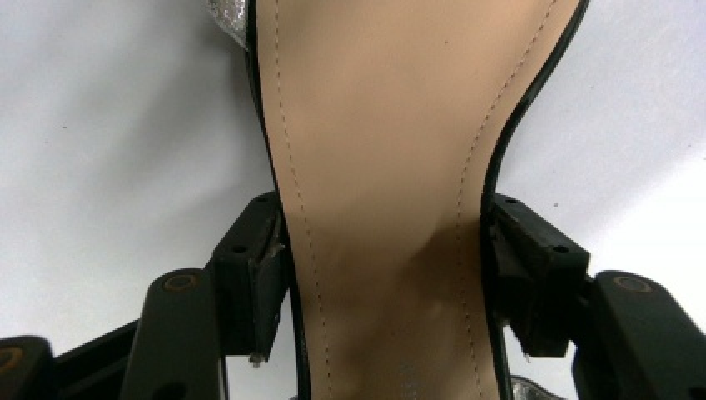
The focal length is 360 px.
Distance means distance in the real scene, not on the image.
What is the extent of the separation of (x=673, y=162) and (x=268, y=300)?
129mm

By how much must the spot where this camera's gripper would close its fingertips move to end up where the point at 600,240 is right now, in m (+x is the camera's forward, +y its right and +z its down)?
(0.007, 0.073, 0.006)

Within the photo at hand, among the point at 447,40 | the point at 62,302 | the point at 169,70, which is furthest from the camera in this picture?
the point at 62,302

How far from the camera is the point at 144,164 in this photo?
0.357 ft

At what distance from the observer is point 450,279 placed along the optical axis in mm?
85

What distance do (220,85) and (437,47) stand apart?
0.202ft

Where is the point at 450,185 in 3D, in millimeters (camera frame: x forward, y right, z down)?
(81, 22, -3)

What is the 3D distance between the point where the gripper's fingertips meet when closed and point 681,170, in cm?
9.6

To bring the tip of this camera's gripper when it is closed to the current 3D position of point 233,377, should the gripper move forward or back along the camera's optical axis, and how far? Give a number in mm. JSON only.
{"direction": "forward", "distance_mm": 20}

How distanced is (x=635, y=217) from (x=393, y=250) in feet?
0.298

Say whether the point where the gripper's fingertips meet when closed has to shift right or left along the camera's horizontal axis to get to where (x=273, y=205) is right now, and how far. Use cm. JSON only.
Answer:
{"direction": "left", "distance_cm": 2.9}

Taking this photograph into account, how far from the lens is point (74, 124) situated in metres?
0.105

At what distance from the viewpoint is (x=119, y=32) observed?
9.8cm

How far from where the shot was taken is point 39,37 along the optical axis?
0.097m

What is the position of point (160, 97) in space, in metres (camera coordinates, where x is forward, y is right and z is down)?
(0.103, -0.055, -0.029)

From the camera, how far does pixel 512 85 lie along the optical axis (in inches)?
2.99

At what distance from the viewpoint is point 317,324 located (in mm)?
86

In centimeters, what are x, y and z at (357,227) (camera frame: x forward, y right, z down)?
(8.3, 0.1, 0.6)

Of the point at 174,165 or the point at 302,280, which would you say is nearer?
the point at 302,280

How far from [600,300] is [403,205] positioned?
4.1 centimetres

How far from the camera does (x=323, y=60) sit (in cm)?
7.6

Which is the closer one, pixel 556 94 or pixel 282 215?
pixel 282 215

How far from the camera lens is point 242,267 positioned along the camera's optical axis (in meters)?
0.067

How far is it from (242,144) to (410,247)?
59mm

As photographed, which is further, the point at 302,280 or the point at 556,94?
the point at 556,94

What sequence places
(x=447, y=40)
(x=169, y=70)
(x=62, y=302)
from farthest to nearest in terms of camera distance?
(x=62, y=302) → (x=169, y=70) → (x=447, y=40)

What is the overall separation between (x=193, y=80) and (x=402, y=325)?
8.7 cm
